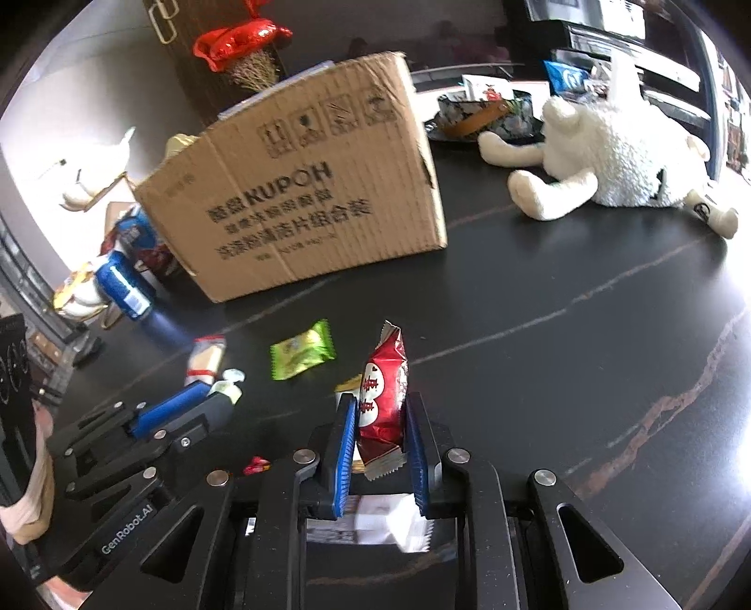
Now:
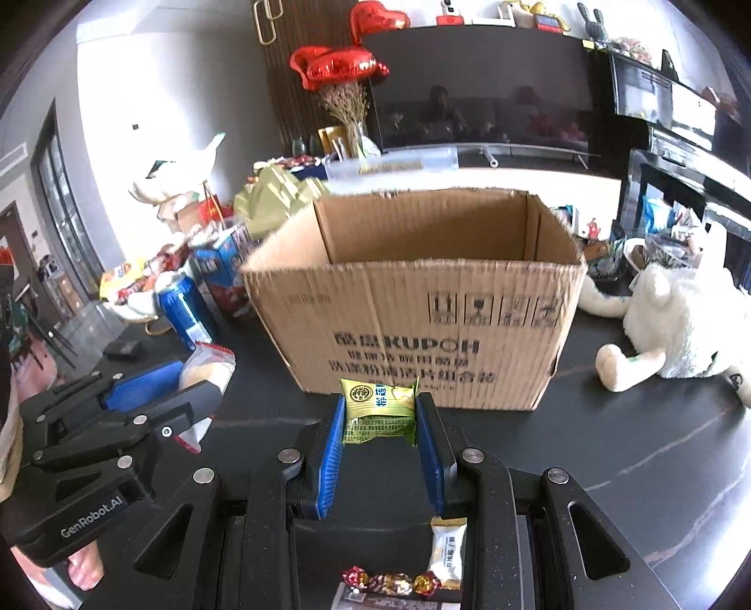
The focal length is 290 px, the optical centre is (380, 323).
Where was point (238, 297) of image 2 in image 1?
[164, 254]
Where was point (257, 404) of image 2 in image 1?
[182, 330]
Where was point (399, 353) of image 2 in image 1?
[264, 208]
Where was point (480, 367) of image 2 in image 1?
[344, 194]
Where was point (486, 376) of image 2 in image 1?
[358, 205]
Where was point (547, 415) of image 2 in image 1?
[461, 246]
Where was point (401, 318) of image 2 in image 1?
[249, 166]
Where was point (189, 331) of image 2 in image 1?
[127, 299]
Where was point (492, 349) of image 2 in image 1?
[344, 167]
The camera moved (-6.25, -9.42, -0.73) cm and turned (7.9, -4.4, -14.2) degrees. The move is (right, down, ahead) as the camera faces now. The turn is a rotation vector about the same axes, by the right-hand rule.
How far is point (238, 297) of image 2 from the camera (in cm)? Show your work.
Same point in image 1: (164, 254)
Lens distortion: too large to triangulate
Estimated depth ≈ 38.8 cm
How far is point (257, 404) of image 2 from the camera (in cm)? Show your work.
Same point in image 1: (182, 330)
Lens distortion: too large to triangulate
Estimated depth ≈ 28.6 cm
